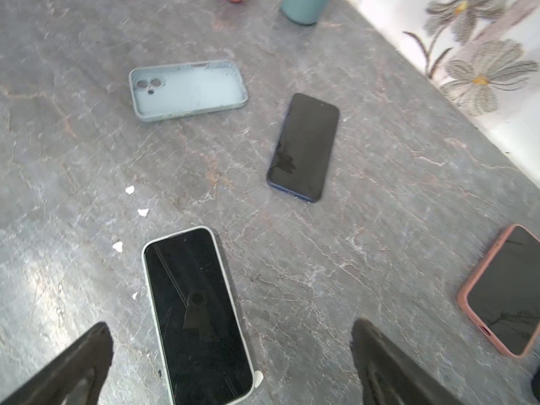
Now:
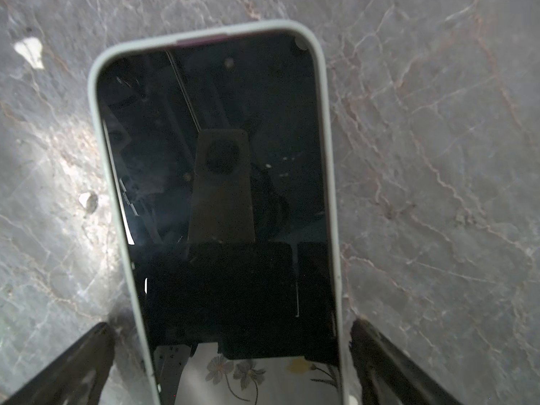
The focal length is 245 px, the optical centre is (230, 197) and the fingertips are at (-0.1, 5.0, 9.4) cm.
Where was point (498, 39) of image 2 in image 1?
[269, 216]
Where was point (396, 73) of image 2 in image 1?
[240, 231]
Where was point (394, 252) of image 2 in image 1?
[257, 295]
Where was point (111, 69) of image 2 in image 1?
[146, 247]
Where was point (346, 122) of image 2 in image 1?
[228, 250]
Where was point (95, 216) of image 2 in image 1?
[139, 300]
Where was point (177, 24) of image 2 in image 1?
[167, 230]
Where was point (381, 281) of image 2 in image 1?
[256, 308]
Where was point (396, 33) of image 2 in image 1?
[237, 220]
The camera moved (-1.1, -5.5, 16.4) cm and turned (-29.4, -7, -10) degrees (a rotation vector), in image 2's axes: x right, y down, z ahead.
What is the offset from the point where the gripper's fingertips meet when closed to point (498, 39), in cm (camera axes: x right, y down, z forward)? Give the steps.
Match in image 1: (269, 216)
Lens distortion: small
Without the rotation = (269, 216) rotated by (29.4, 7, 10) degrees = (314, 93)
Disparity in x = 314 - 498 = -184 px
Pixels from centre = 314 - 230 = 84 px
Depth = (focal length × move right - pixels from centre × move ahead) / disparity = (245 × (-1.1) - 84 × 16.4) / (-184) = (-269.5 - 1377.6) / (-184) = -1647.1 / (-184) = 9.0 cm
Right of the camera ≈ 9.9 cm
Down from the camera ≈ -5.5 cm
Offset = (right, down, depth) - fingertips = (9.9, -5.5, 9.0) - (-0.1, 5.0, 9.4) = (10.0, -10.5, -0.4) cm
Between the fingers? no
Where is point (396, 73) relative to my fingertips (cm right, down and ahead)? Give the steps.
Match in image 1: (240, 231)
Lens distortion: small
Without the rotation = (240, 231) rotated by (29.4, 7, 10) degrees = (278, 105)
Disparity in x = 278 - 396 = -118 px
Pixels from centre = 278 - 230 = 48 px
Depth = (focal length × move right - pixels from centre × move ahead) / disparity = (245 × (-1.1) - 48 × 16.4) / (-118) = (-269.5 - 787.2) / (-118) = -1056.7 / (-118) = 9.0 cm
Right of the camera ≈ 6.1 cm
Down from the camera ≈ -4.3 cm
Offset = (right, down, depth) - fingertips = (6.1, -4.3, 9.0) - (-0.1, 5.0, 9.4) = (6.2, -9.3, -0.4) cm
Between the fingers? no
